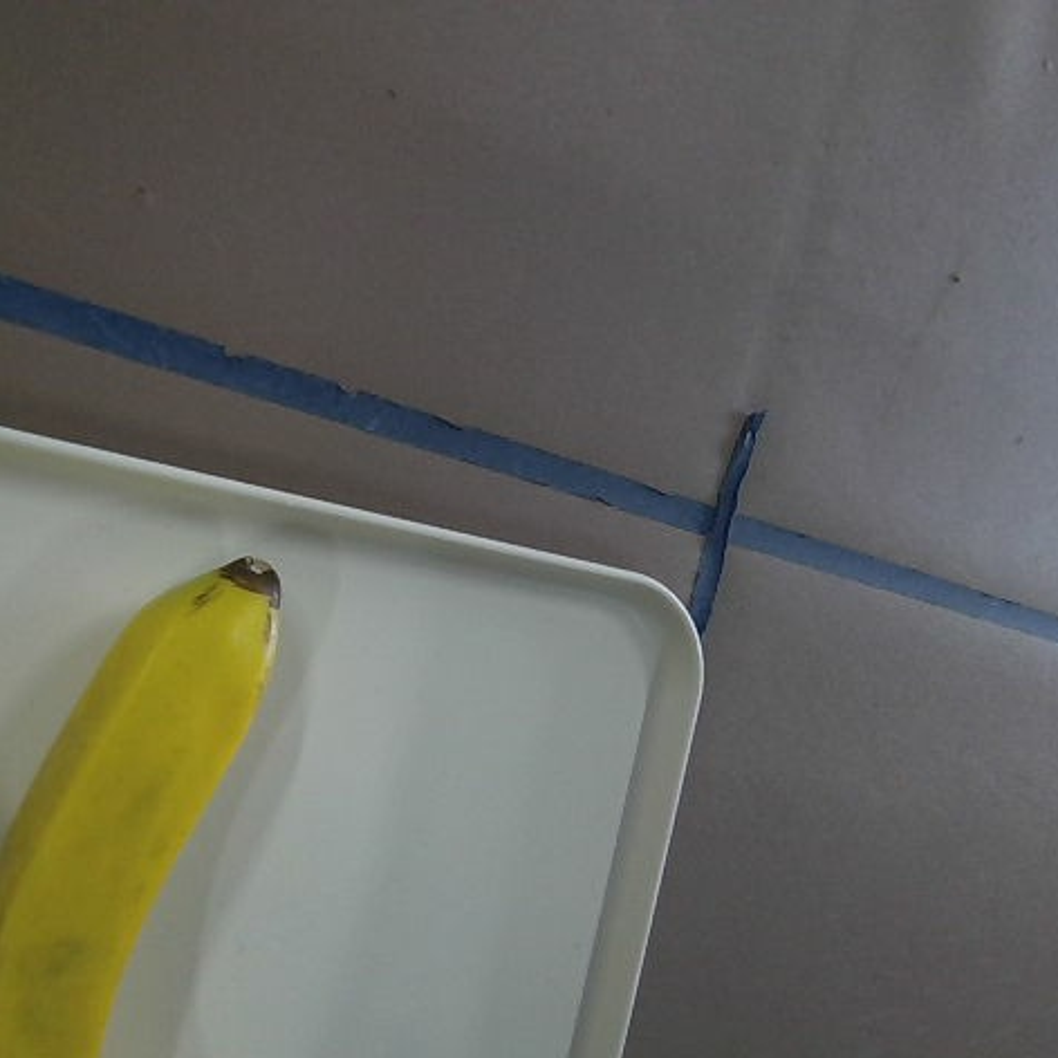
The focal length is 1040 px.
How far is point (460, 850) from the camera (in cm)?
30.2
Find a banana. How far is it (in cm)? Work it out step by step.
Pixel: (142, 752)
Endpoints: (32, 785), (179, 851)
Apparent span = sqrt((179 - 32)**2 + (851 - 785)**2) = 161 px
Physical span ~ 3.6 cm
Depth = focal length * physical span / apparent span = 1040 * 3.6 / 161 = 23.3 cm
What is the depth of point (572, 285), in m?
0.30
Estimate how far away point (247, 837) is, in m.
0.27
